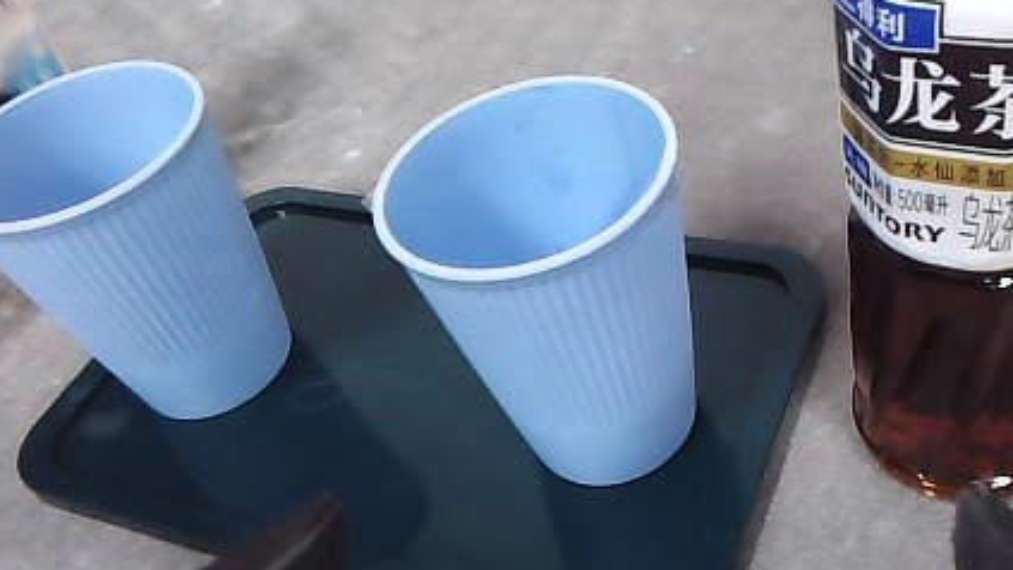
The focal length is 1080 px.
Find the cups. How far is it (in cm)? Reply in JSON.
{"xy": [118, 238], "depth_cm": 31.9}
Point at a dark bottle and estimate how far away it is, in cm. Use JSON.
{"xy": [971, 154], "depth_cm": 22.0}
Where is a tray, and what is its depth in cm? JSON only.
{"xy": [415, 513], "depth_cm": 33.9}
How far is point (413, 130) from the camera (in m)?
0.49
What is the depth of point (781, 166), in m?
0.43
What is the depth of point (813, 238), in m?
0.40
